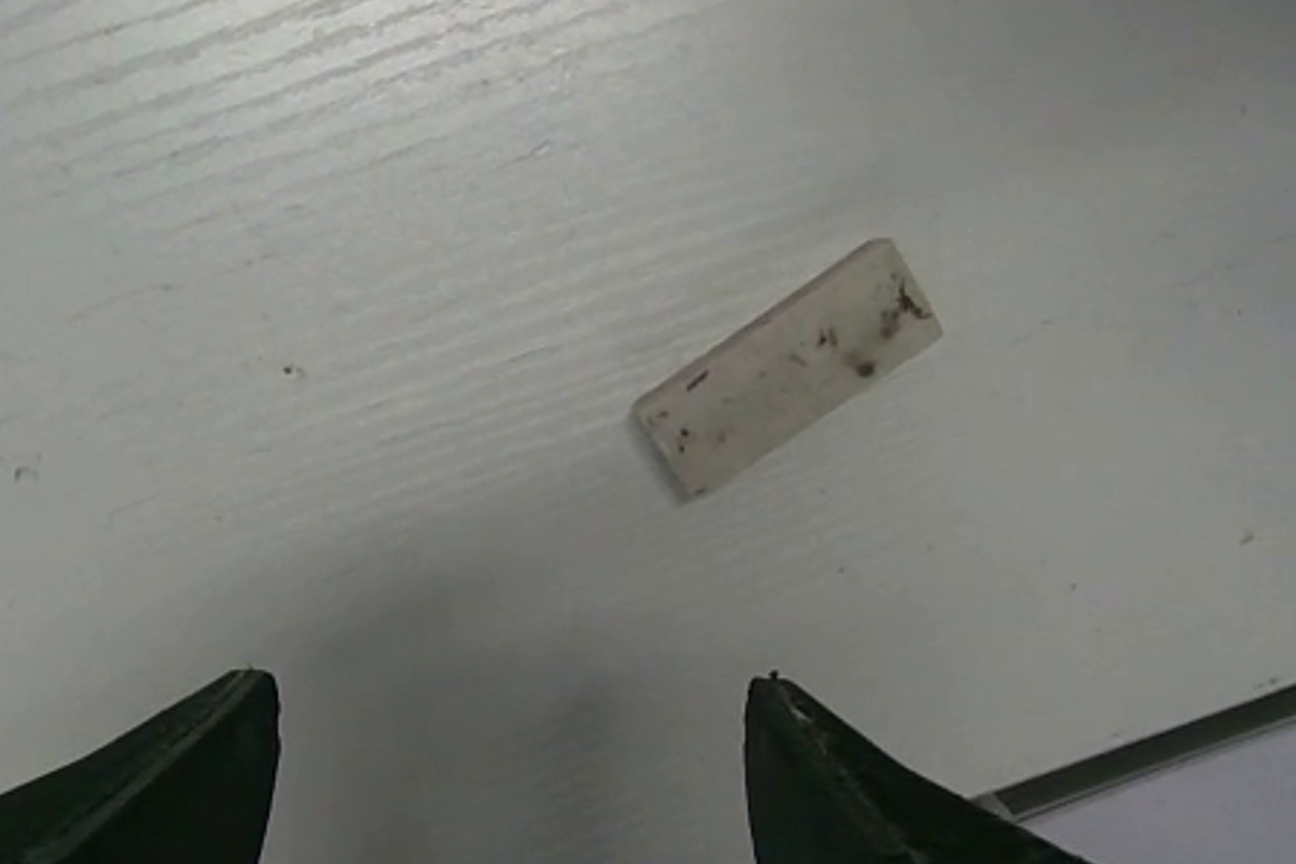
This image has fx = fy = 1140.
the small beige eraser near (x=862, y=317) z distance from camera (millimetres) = 202
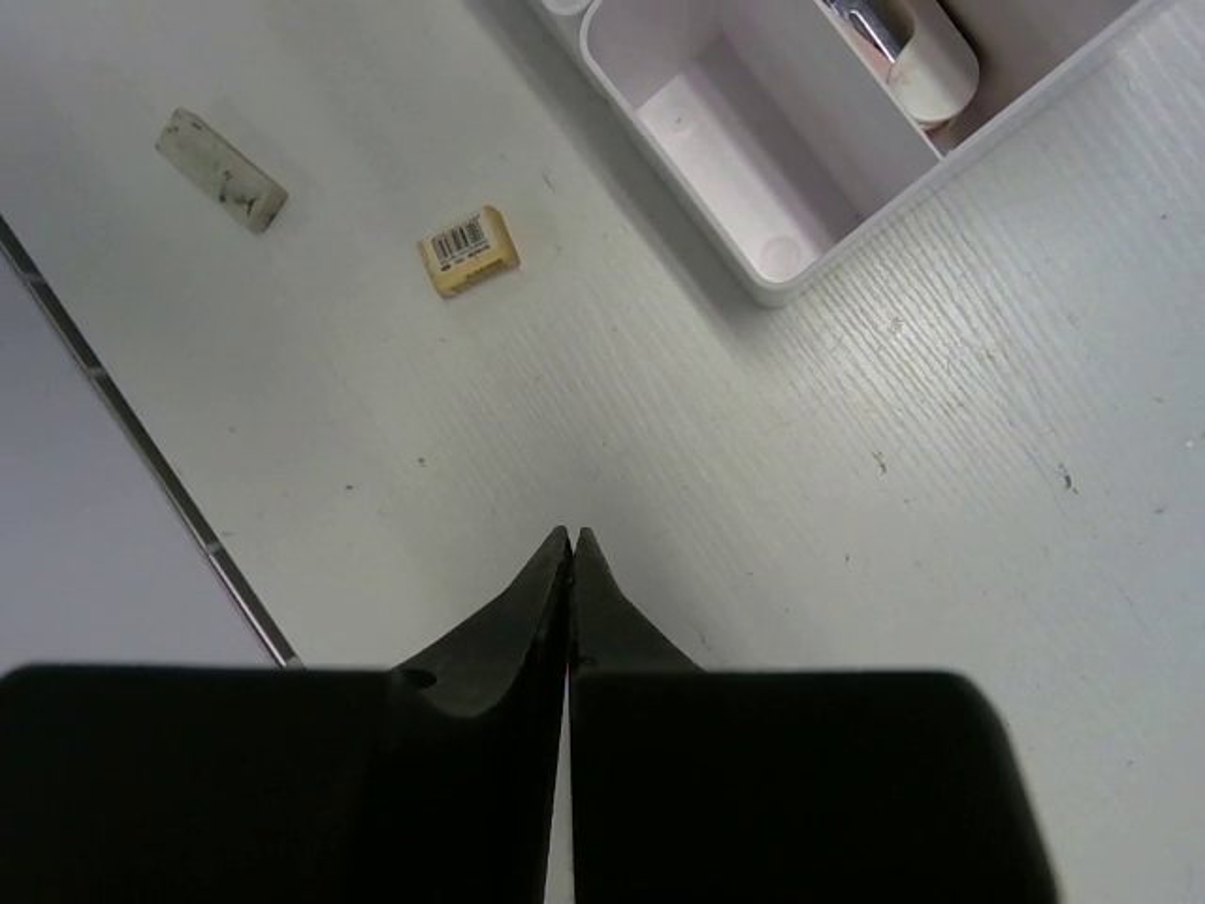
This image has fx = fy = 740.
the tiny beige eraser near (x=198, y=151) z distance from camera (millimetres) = 295
